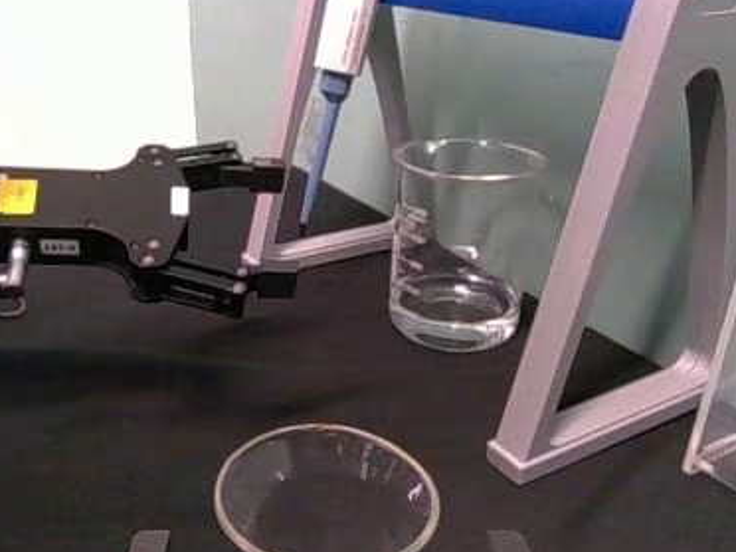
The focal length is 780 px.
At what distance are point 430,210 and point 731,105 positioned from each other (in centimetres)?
16.4

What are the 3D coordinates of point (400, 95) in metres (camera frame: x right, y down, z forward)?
(0.024, -0.136, 0.602)

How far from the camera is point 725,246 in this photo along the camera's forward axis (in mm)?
412

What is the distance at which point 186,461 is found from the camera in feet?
1.254

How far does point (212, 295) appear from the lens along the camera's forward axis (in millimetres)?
342

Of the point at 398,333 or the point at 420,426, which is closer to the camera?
the point at 420,426

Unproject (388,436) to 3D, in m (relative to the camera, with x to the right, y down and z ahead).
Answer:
(0.010, 0.085, 0.412)

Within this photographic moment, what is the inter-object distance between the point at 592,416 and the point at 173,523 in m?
0.221

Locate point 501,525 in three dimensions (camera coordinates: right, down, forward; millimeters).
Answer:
(60, 113, 356)

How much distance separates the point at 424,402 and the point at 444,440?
0.037 m

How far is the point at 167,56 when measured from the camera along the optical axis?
99.4 cm

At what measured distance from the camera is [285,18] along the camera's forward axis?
2.597 feet

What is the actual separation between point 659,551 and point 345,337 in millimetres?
229

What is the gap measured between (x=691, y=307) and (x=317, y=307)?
0.770 ft

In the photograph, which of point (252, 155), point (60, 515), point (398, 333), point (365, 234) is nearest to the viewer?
point (60, 515)

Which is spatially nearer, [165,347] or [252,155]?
[165,347]

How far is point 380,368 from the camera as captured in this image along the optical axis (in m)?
0.476

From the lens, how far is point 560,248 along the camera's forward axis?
0.365 meters

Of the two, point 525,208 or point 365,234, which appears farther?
point 365,234

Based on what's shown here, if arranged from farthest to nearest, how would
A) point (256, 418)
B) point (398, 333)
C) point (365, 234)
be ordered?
point (365, 234), point (398, 333), point (256, 418)

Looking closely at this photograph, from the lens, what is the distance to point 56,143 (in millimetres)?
974

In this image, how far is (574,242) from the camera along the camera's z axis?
0.359 metres
